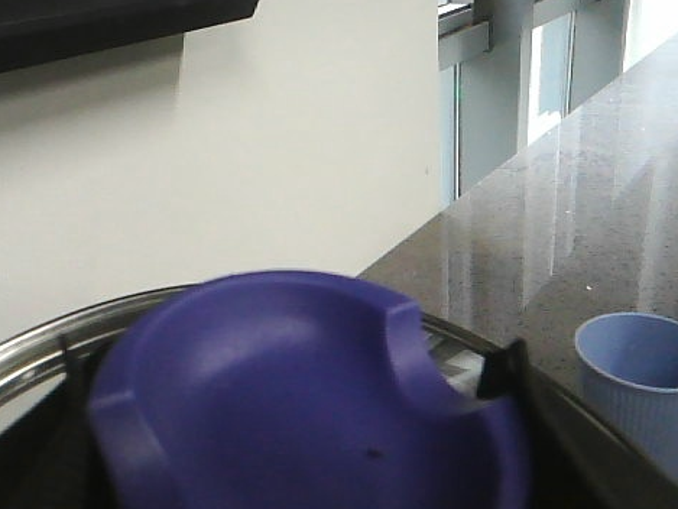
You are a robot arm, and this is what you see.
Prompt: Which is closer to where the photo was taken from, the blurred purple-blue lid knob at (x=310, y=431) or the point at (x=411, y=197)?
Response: blurred purple-blue lid knob at (x=310, y=431)

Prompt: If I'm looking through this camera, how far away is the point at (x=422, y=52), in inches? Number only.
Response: 30.3

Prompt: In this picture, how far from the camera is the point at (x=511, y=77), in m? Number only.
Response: 1.751

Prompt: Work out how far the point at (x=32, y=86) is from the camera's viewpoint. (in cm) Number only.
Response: 40.4

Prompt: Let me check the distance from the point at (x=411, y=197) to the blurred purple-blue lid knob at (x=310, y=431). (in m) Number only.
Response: 0.741

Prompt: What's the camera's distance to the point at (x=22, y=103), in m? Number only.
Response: 0.402

